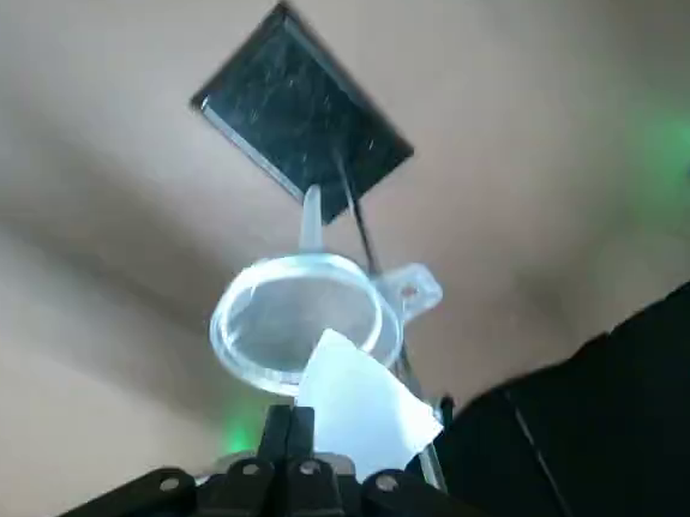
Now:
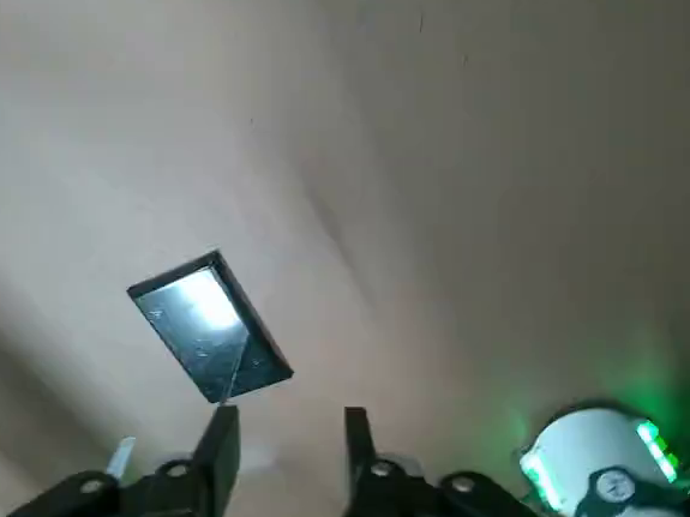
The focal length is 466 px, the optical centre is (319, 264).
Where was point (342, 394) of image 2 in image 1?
[478, 158]
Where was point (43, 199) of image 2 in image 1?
[45, 0]
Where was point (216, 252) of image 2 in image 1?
[283, 0]
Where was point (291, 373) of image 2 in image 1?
[412, 150]
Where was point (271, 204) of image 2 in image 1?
out of view
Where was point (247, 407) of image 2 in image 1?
[369, 216]
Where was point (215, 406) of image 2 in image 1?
[332, 227]
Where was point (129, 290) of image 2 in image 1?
[194, 102]
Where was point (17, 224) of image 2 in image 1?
[27, 54]
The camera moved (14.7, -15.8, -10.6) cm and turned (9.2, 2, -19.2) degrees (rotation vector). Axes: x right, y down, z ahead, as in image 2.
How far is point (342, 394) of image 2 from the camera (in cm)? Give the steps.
Same point in image 1: (478, 158)
Lens distortion: small
Corrected for the turn = (478, 158) rotated by (-9.2, -2, 19.2) degrees = (471, 288)
Parallax in x = 471 - 342 = 129 px
Pixels from centre = 471 - 319 = 152 px
Depth = (focal length · move right - pixels from centre · move ahead) / parallax = (466 · 14.7 - 152 · (-10.6)) / 129 = (6850.2 - (-1611.2)) / 129 = 8461.4 / 129 = 65.6 cm
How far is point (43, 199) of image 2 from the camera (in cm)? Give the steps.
Same point in image 1: (45, 0)
Lens distortion: small
Corrected for the turn = (45, 0) rotated by (-9.2, -2, 19.2) degrees = (132, 16)
Parallax in y = 16 - 199 = -183 px
Pixels from centre = 16 - 264 = -248 px
Depth = (focal length · move down - pixels from centre · move ahead) / parallax = (466 · (-15.8) - (-248) · (-10.6)) / (-183) = (-7362.8 - 2628.8) / (-183) = -9991.6 / (-183) = 54.6 cm
